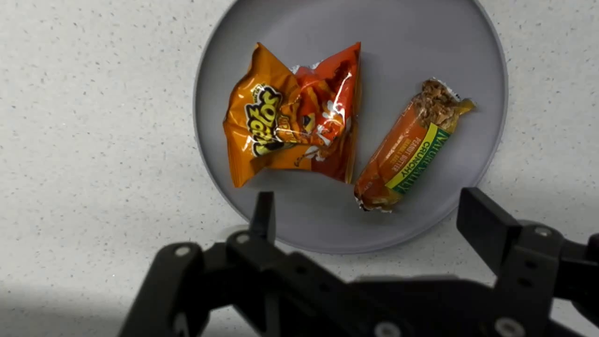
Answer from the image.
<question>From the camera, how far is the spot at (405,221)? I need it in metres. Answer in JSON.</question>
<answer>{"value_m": 0.337}</answer>
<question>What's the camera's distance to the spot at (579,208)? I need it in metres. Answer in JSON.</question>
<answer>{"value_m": 0.341}</answer>
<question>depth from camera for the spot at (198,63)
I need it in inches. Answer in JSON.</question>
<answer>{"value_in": 11.2}</answer>
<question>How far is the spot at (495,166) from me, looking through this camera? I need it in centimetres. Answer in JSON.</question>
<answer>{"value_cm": 32.3}</answer>
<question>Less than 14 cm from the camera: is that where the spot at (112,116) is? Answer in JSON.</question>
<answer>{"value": false}</answer>
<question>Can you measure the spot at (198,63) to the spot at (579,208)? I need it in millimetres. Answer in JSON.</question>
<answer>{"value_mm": 387}</answer>
